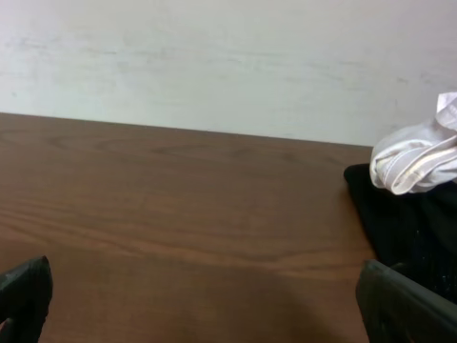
Input: How far forward, along the gripper's axis, is the white fabric near [453, 148] from the tips of the jaws?
Output: Roughly 188 millimetres
Input: Is the white fabric near [453, 148] located on the left relative to the gripper in this image?
Output: No
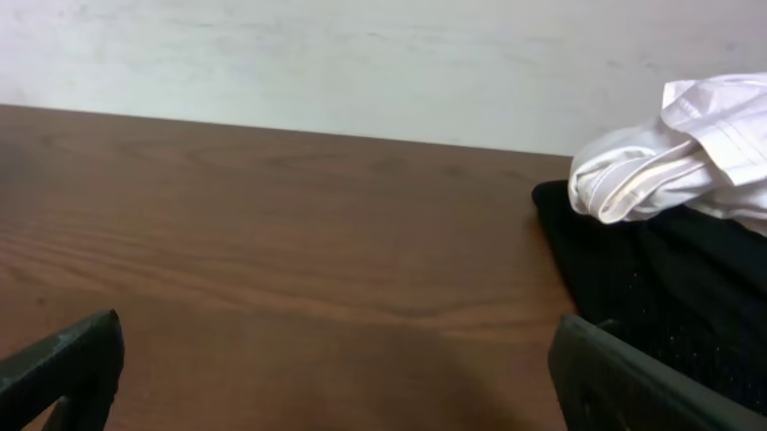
Input: How far forward, along the gripper's axis, is the white fabric near [689, 158] from the tips of the jaws?
Output: Roughly 185 millimetres
Input: Is the white fabric near [689, 158] located on the left relative to the gripper in this image?
Output: No
